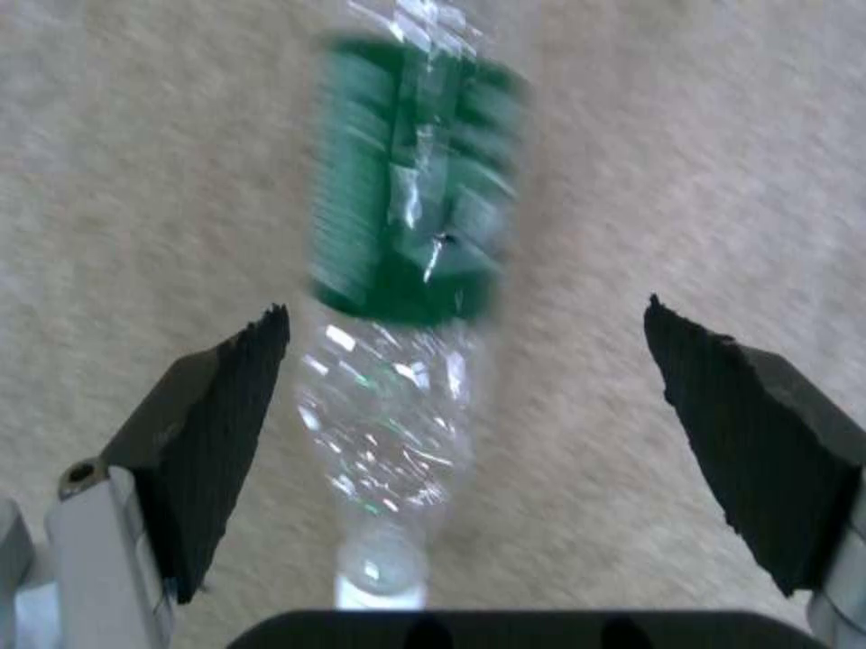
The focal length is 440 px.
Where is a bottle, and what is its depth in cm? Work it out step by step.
Pixel: (413, 201)
Edge pixels: (312, 297), (488, 313)
Span in the image = √((488 - 312)² + (313 - 297)²) = 177 px
Real span ≈ 7.1 cm
Distance from the camera = focal length · real span / span in the image = 440 · 7.1 / 177 = 17.6 cm
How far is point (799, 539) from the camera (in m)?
0.078
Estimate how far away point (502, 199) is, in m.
0.164
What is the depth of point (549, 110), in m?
0.157
